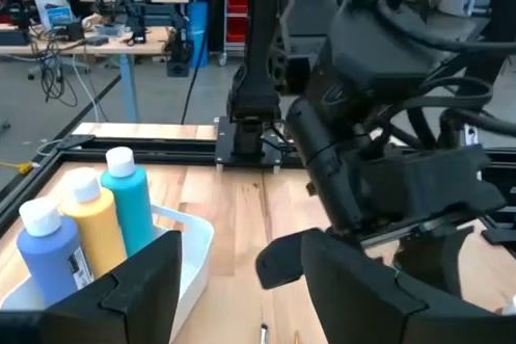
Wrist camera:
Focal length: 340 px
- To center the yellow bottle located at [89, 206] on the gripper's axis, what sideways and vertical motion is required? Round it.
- Shift 12 cm to the left and 6 cm down.
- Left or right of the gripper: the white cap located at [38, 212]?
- That's left.
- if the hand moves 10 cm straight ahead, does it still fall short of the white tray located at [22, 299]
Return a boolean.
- True
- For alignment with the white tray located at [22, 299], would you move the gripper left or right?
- I'd say left.
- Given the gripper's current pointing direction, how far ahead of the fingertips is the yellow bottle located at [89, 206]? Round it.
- 18 cm in the pointing direction.
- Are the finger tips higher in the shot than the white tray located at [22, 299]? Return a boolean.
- True.
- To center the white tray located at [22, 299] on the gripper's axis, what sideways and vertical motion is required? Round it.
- In the gripper's own frame, pointing the fingers straight at the white tray located at [22, 299] calls for a shift of 19 cm to the left and 15 cm down.
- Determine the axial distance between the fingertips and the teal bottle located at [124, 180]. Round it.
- About 23 cm along the axis.
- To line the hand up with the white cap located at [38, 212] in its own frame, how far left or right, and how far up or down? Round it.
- In the gripper's own frame, pointing the fingers straight at the white cap located at [38, 212] calls for a shift of 15 cm to the left and 5 cm down.
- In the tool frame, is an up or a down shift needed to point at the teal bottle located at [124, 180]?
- In the gripper's frame, pointing straight at the teal bottle located at [124, 180] requires the gripper to move down.
